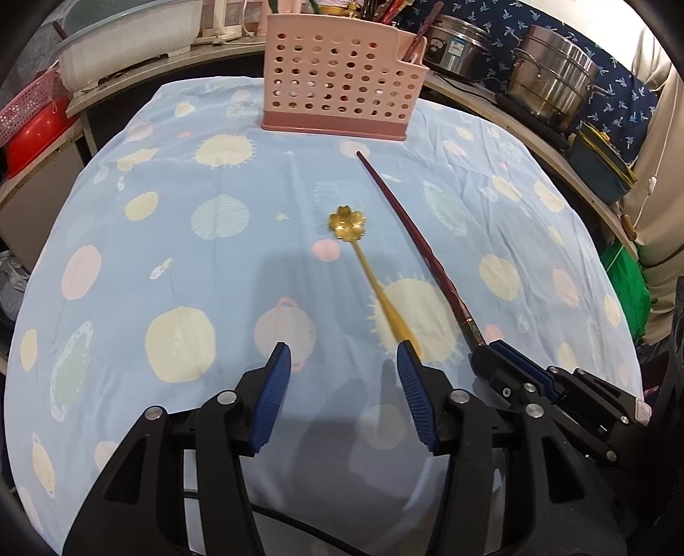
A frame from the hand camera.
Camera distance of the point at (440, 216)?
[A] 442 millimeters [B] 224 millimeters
[B]
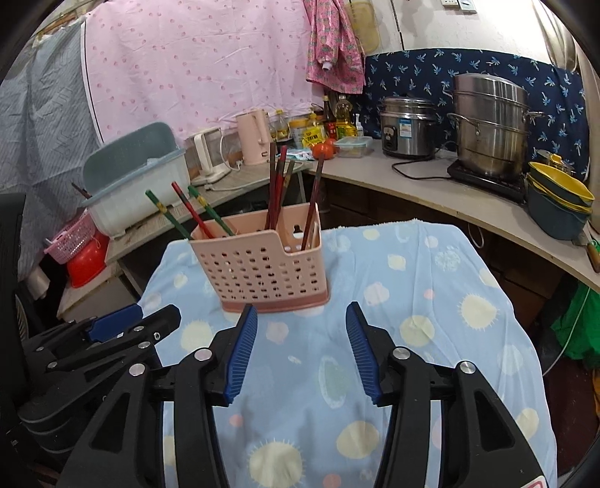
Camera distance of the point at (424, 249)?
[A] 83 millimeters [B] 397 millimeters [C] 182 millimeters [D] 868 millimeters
[B]
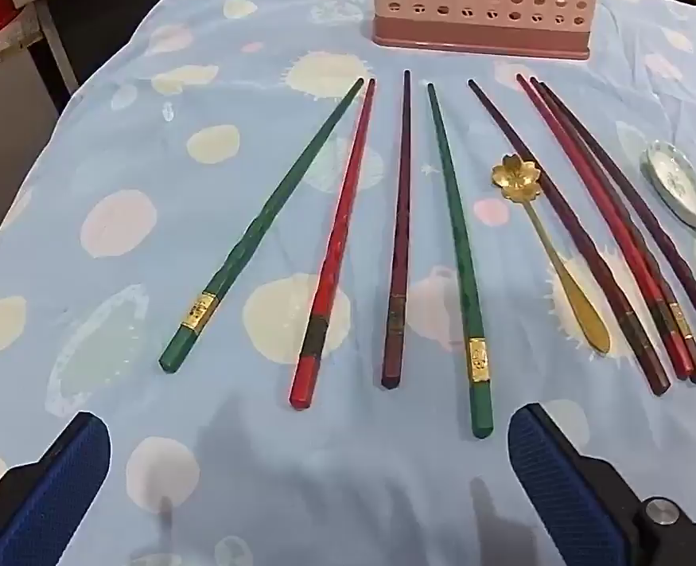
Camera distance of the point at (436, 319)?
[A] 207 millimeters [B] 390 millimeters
[A]
